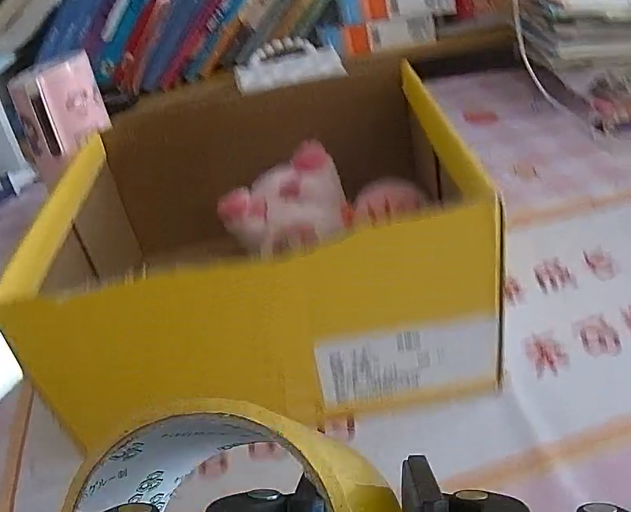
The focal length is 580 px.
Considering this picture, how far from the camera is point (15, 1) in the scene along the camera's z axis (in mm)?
652

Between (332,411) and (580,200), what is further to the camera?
(580,200)

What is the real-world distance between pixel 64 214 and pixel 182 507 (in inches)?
7.56

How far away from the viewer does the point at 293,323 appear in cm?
25.9

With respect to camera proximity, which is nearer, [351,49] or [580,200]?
[580,200]

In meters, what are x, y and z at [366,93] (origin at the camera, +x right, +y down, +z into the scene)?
(0.036, -0.121, 0.423)

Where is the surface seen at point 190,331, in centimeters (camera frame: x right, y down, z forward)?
(-5.5, 3.2, 25.4)

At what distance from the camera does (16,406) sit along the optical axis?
0.37m

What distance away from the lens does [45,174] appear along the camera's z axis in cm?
53.8

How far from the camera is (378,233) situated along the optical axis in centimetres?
23.9

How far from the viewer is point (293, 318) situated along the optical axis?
257 mm

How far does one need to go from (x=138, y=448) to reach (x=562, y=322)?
281 millimetres

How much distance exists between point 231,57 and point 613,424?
0.68m

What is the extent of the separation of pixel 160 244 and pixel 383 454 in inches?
10.67

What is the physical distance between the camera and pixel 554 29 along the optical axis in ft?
1.78

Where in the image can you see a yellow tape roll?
(257, 475)

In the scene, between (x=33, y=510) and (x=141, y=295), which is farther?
(x=33, y=510)

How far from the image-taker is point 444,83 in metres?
0.71
